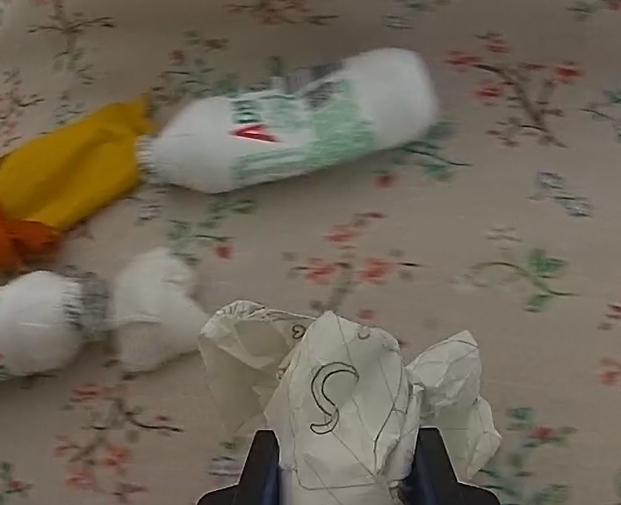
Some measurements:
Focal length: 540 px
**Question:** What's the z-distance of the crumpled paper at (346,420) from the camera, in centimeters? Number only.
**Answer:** 10.5

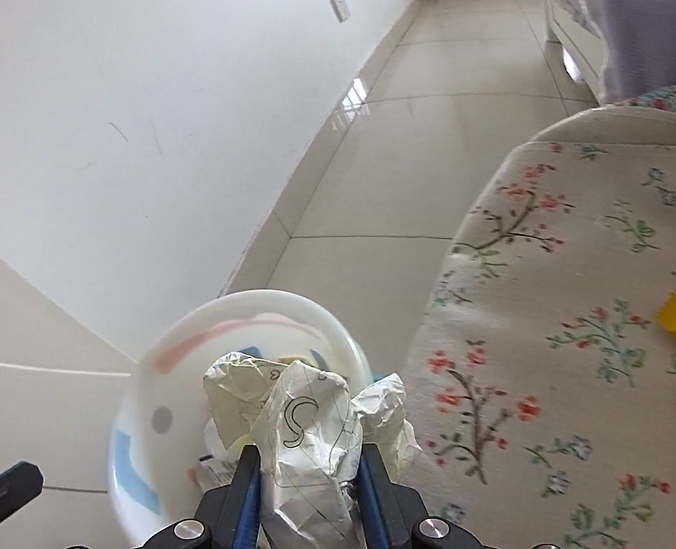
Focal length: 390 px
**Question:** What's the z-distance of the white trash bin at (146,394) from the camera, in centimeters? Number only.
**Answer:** 25.0

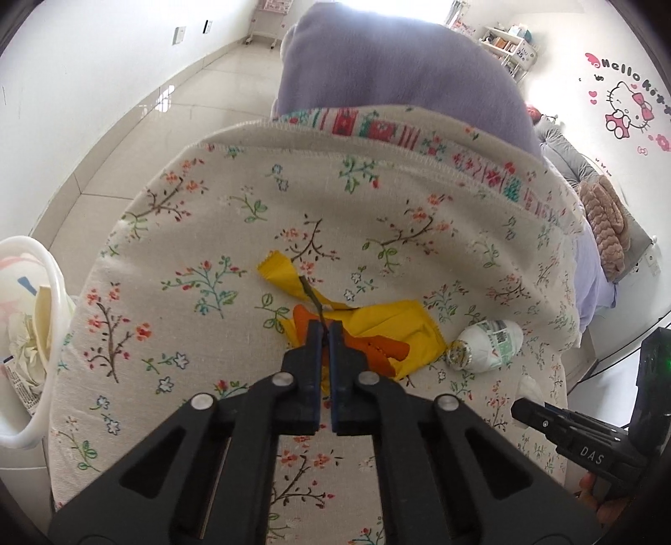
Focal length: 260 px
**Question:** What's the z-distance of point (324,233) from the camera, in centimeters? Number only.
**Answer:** 20.5

